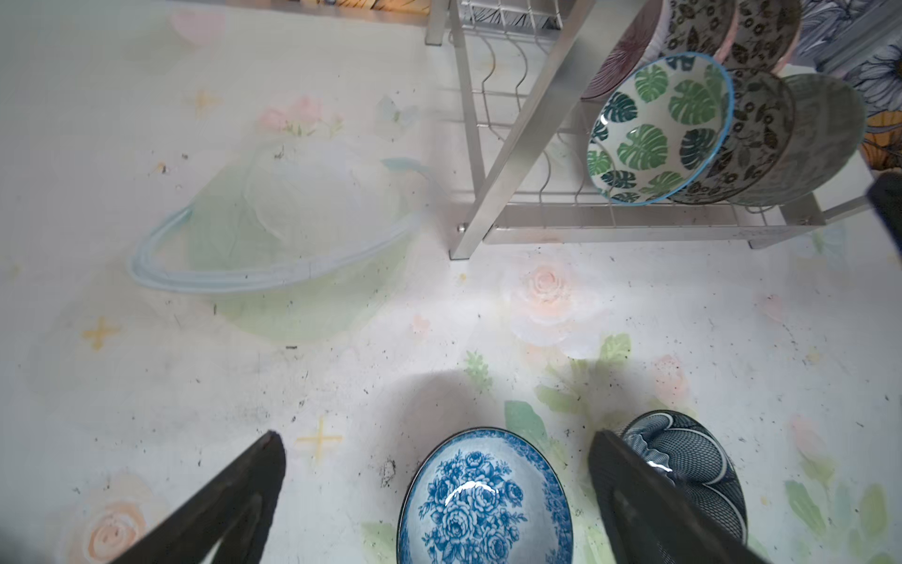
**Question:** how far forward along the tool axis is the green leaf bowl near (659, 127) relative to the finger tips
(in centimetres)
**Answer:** 28.5 centimetres.

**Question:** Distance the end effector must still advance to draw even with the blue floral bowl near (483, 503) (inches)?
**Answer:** 3.4 inches.

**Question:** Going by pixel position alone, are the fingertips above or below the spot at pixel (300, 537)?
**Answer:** Above.

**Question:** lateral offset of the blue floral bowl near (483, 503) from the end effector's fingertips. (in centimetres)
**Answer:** 3.7 centimetres to the right.

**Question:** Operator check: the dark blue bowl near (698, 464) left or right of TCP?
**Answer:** Right.

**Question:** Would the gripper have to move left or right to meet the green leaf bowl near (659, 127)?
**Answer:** Right.

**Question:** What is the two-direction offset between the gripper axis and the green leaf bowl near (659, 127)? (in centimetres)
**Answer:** 22.8 centimetres to the right, 6.6 centimetres up.

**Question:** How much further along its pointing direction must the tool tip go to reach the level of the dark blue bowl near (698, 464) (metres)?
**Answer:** 0.101 metres.

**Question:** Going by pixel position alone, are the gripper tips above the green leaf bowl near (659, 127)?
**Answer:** No.

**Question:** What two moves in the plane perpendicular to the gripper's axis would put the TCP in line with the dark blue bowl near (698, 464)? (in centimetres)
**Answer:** 21.4 centimetres to the right, 16.0 centimetres down.

